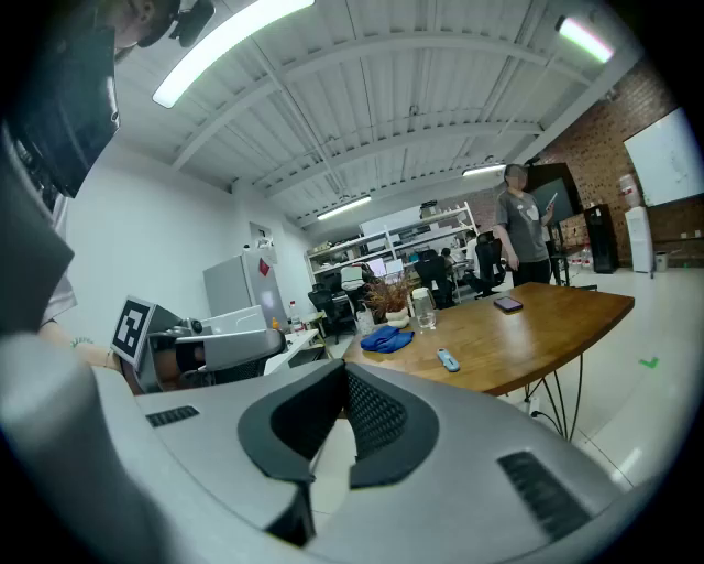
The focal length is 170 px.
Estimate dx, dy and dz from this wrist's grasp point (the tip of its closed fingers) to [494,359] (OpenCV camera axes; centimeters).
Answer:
(35.4, 13.8, 19.6)

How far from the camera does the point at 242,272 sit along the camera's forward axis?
4.189 feet

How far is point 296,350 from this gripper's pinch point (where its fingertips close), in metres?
0.773

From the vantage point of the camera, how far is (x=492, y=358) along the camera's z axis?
31.0 cm

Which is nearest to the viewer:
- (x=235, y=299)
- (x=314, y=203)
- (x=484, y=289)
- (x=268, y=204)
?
(x=235, y=299)

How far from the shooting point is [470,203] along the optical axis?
11.207 ft

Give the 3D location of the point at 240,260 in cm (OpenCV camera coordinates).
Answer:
(-94.7, -17.1, 128.0)

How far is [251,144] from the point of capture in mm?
1501

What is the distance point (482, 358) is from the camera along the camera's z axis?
0.327m

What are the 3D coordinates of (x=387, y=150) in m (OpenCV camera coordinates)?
(0.562, -1.938, 2.078)

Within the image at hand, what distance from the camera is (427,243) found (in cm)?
348.0

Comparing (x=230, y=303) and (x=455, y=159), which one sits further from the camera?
(x=455, y=159)

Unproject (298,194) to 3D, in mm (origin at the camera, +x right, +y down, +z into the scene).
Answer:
(-971, -1624, 2865)

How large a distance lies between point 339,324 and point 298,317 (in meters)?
2.287

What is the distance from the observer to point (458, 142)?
2.165 metres

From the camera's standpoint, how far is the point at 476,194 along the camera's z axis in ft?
10.961

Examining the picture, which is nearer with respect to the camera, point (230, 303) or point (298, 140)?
point (230, 303)

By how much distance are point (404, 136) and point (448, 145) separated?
107.0 centimetres

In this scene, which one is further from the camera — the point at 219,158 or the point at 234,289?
the point at 219,158

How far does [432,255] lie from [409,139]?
1802mm

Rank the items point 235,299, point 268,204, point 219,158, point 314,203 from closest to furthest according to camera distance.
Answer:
point 235,299 < point 219,158 < point 268,204 < point 314,203

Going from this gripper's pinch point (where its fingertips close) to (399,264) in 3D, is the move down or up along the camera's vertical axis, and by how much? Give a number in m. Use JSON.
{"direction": "up", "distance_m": 0.325}

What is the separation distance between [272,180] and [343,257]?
222.0cm

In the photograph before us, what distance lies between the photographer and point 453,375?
31.7 centimetres

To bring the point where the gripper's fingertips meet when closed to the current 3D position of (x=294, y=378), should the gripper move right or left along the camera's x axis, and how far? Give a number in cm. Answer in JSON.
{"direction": "left", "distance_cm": 2.2}

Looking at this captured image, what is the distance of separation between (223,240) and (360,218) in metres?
3.012

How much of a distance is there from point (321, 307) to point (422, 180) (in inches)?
140.27
